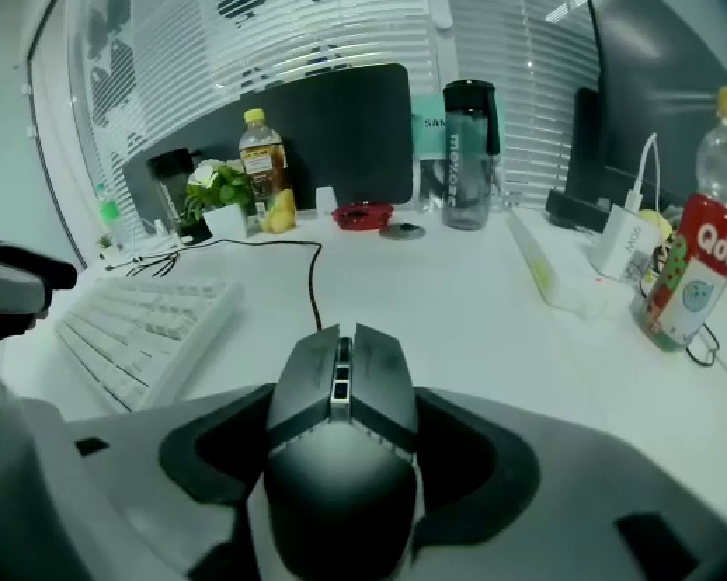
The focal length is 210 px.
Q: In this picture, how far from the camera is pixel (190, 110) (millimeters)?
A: 314 mm
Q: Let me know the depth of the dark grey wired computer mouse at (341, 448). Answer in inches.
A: 2.8 in
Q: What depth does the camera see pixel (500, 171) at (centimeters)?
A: 29.9 cm
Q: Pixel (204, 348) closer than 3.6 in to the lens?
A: No
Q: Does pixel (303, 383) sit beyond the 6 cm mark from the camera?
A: Yes
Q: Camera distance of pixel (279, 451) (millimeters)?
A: 69 mm
